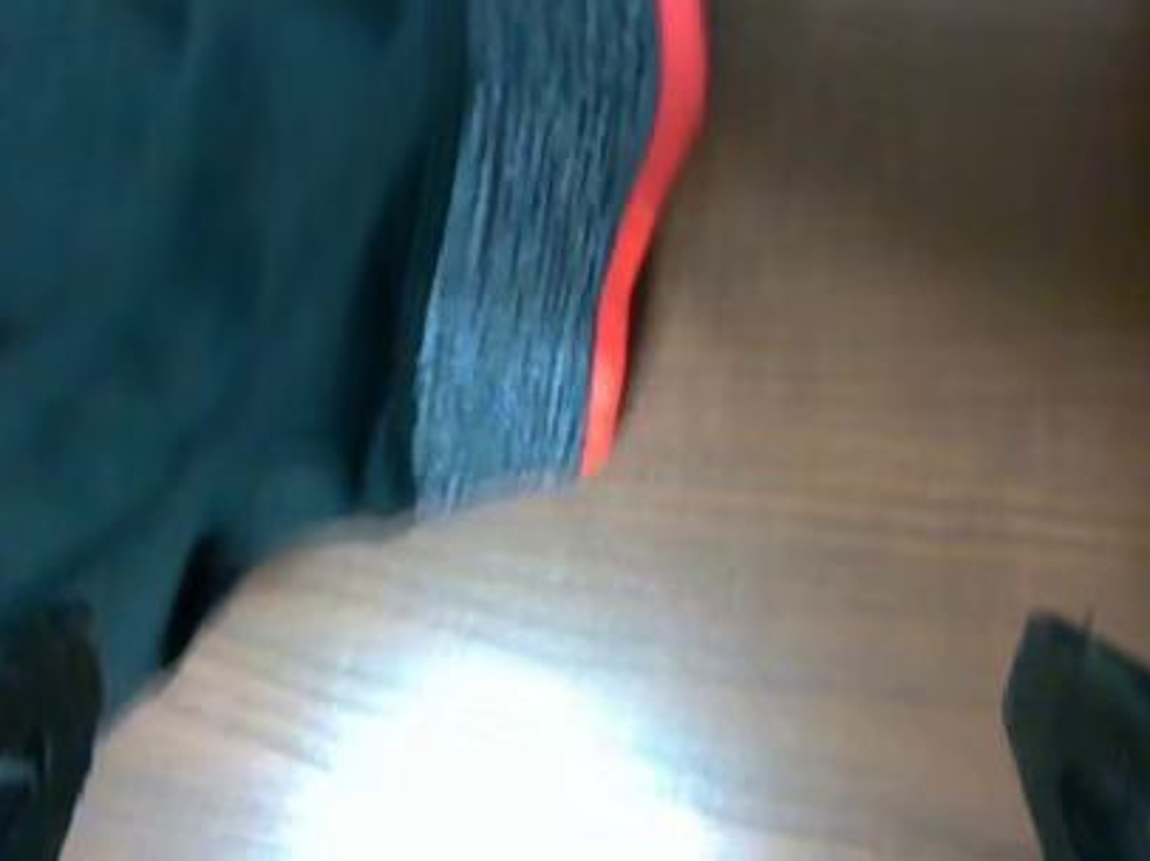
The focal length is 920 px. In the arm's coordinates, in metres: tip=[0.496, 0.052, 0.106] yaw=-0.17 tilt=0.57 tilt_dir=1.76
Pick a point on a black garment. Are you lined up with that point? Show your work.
Black garment: pixel (63, 72)
Going straight down, the gripper lands at: (667, 554)
Offset right in the image ≈ -0.163 m
Offset up in the image ≈ 0.124 m
Image right, in the arm's axes = (cos(yaw), sin(yaw)) = (cos(-0.17), sin(-0.17)) = (0.986, -0.169)
Image up, in the arm's axes = (-sin(yaw), cos(yaw)) = (0.169, 0.986)
Move = offset right × image right + offset up × image up = -0.163 × (0.986, -0.169) + 0.124 × (0.169, 0.986) = (-0.140, 0.150) m
Target = tip + move = (0.496, 0.052) + (-0.140, 0.150) = (0.356, 0.202) m
Distance to move = √((-0.140)² + 0.150²) = 0.205 m
Lined up (within 0.02 m)? 0.205 ≥ 0.02, so no
